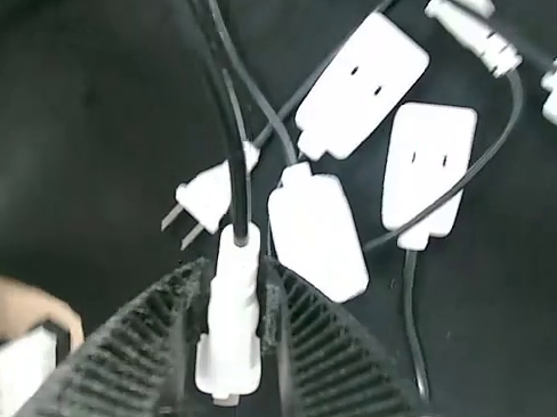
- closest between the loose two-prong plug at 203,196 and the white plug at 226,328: the white plug
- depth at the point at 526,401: 9 in
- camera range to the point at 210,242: 9 in
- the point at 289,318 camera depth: 4 in
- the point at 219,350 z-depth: 5 in
